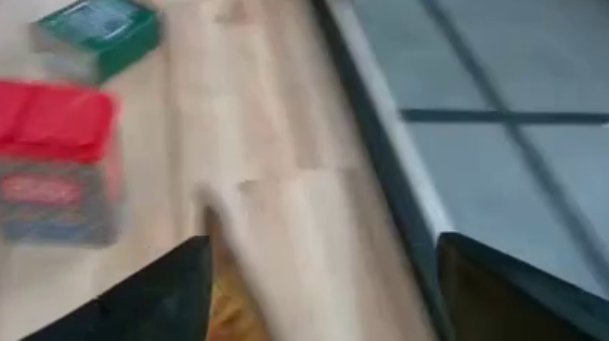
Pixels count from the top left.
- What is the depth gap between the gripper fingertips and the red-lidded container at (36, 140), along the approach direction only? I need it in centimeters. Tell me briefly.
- 11.1 cm or so.
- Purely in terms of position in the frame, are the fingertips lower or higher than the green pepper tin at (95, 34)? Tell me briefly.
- In the frame, the fingertips appear lower than the green pepper tin at (95, 34).
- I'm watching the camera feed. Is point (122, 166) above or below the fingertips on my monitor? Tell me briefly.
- Point (122, 166) appears above the fingertips in the image.
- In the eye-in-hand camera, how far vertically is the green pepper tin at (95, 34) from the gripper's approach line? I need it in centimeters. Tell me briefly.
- Should be 3.2 cm up.
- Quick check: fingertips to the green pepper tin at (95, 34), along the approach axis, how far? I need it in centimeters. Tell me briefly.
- Approx. 26.6 cm.
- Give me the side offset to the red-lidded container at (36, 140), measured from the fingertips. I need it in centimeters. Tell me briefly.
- 12.4 cm left, more or less.
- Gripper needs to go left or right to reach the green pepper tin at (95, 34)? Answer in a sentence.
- It's left for the green pepper tin at (95, 34).
